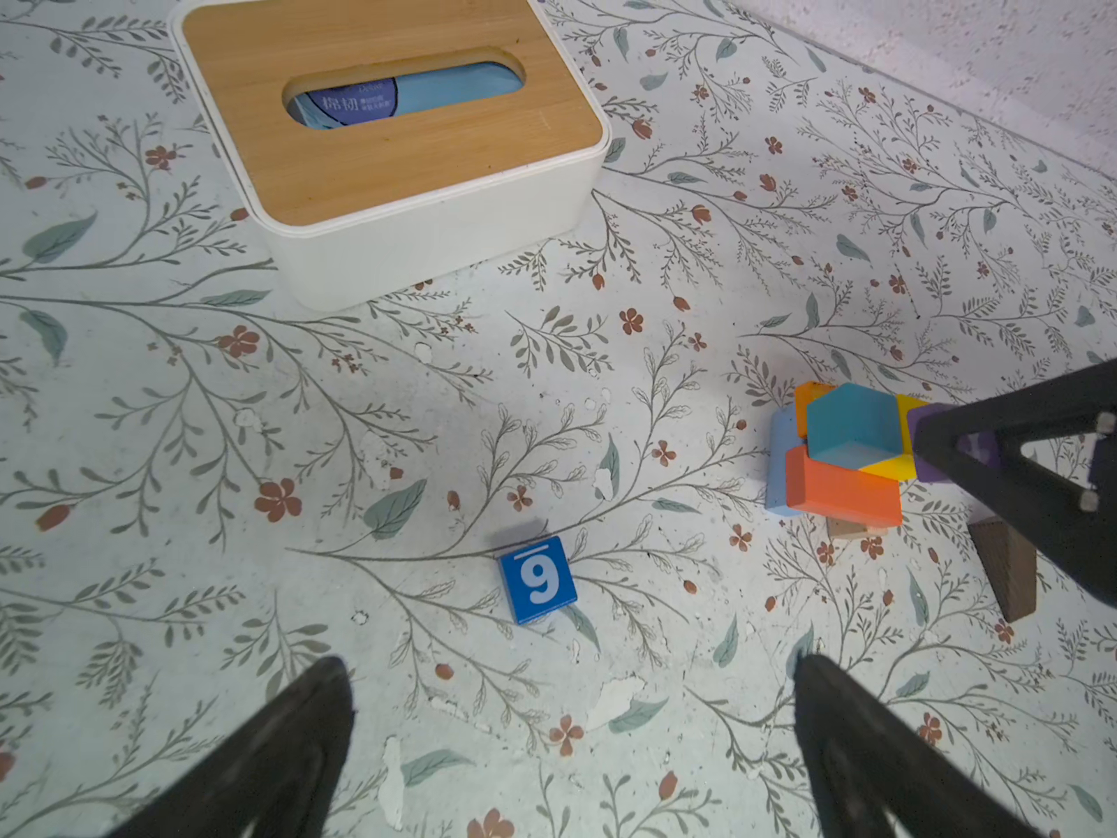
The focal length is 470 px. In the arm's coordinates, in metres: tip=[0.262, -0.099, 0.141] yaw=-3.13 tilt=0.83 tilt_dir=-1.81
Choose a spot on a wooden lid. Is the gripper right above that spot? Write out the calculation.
Wooden lid: pixel (270, 50)
Going straight down, the gripper lands at: (495, 631)
Offset right in the image ≈ -0.119 m
Offset up in the image ≈ 0.233 m
Image right, in the arm's axes = (cos(yaw), sin(yaw)) = (cos(-3.13), sin(-3.13)) = (-1.000, -0.012)
Image up, in the arm's axes = (-sin(yaw), cos(yaw)) = (0.012, -1.000)
Move = offset right * image right + offset up * image up = -0.119 * (-1.000, -0.012) + 0.233 * (0.012, -1.000) = (0.122, -0.232) m
Target = tip + move = (0.262, -0.099) + (0.122, -0.232) = (0.384, -0.331) m
Distance to move = sqrt(0.122^2 + (-0.232)^2) = 0.262 m
Lined up (within 0.02 m)? 0.262 >= 0.02, so no
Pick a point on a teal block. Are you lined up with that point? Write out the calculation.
Teal block: pixel (856, 414)
Going straight down, the gripper lands at: (495, 631)
Offset right in the image ≈ 0.157 m
Offset up in the image ≈ 0.090 m
Image right, in the arm's axes = (cos(yaw), sin(yaw)) = (cos(-3.13), sin(-3.13)) = (-1.000, -0.012)
Image up, in the arm's axes = (-sin(yaw), cos(yaw)) = (0.012, -1.000)
Move = offset right * image right + offset up * image up = 0.157 * (-1.000, -0.012) + 0.090 * (0.012, -1.000) = (-0.156, -0.092) m
Target = tip + move = (0.262, -0.099) + (-0.156, -0.092) = (0.106, -0.191) m
Distance to move = sqrt((-0.156)^2 + (-0.092)^2) = 0.181 m
Lined up (within 0.02 m)? 0.181 >= 0.02, so no
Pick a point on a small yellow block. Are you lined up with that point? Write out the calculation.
Small yellow block: pixel (898, 469)
Going straight down, the gripper lands at: (495, 631)
Offset right in the image ≈ 0.193 m
Offset up in the image ≈ 0.071 m
Image right, in the arm's axes = (cos(yaw), sin(yaw)) = (cos(-3.13), sin(-3.13)) = (-1.000, -0.012)
Image up, in the arm's axes = (-sin(yaw), cos(yaw)) = (0.012, -1.000)
Move = offset right * image right + offset up * image up = 0.193 * (-1.000, -0.012) + 0.071 * (0.012, -1.000) = (-0.192, -0.073) m
Target = tip + move = (0.262, -0.099) + (-0.192, -0.073) = (0.070, -0.172) m
Distance to move = sqrt((-0.192)^2 + (-0.073)^2) = 0.205 m
Lined up (within 0.02 m)? 0.205 >= 0.02, so no
